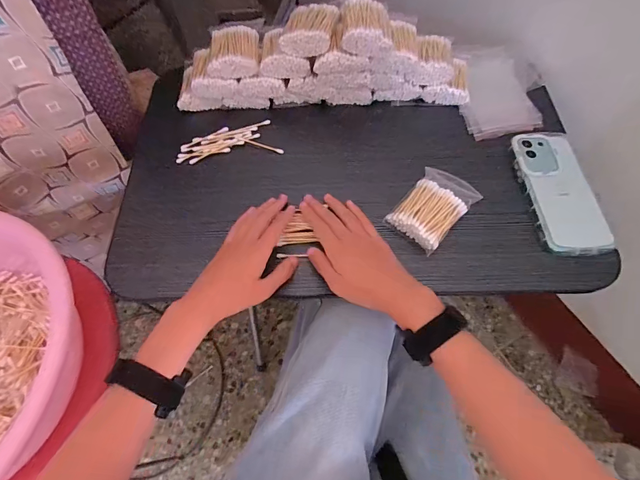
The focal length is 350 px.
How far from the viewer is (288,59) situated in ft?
1.473

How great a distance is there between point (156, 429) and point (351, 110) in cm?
77.1

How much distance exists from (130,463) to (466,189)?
435mm

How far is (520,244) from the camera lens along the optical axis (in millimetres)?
413

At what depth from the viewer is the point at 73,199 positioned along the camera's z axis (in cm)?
55.9

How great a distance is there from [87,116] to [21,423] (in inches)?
15.02

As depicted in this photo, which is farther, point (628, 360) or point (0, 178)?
point (628, 360)

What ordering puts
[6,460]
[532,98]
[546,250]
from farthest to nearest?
[532,98] > [546,250] > [6,460]

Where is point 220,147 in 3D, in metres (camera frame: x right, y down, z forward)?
(-0.136, -0.127, 0.475)

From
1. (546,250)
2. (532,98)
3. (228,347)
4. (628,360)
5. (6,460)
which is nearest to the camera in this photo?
(6,460)

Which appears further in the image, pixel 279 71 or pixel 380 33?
pixel 279 71

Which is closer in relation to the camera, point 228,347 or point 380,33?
point 380,33

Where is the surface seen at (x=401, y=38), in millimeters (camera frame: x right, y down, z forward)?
(104, -257, 451)

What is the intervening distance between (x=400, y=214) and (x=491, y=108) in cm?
22.5

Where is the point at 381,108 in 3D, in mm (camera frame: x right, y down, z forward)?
(90, -192, 515)

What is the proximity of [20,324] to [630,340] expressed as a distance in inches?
36.15

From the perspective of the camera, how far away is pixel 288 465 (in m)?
0.343

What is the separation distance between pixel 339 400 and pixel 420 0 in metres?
0.770

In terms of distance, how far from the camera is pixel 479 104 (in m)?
0.497

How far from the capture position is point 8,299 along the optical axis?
431 millimetres

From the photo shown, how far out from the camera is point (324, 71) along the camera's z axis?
1.469ft

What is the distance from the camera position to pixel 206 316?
34.2 centimetres

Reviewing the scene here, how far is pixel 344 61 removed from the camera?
435mm
